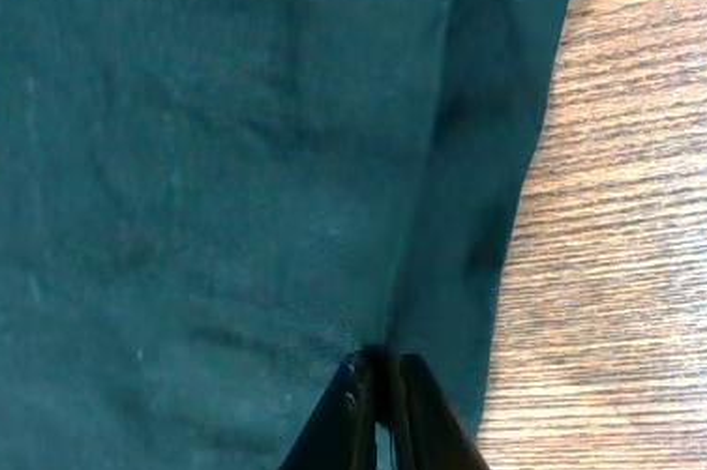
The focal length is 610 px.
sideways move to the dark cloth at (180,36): 0.04m to the left.
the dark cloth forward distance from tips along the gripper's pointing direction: 0.05m.
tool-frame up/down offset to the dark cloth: 0.04m up.
